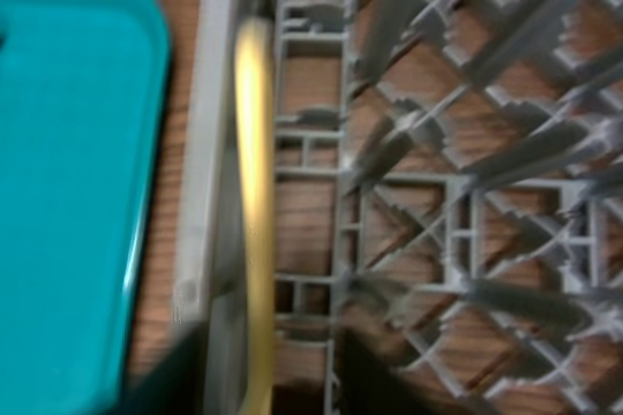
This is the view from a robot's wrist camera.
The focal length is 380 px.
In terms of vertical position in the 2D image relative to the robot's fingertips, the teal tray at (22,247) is further up.
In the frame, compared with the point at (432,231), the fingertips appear lower.
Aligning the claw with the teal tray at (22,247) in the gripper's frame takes 142 mm left and 39 mm down.
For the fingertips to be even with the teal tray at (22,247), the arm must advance 111 mm.
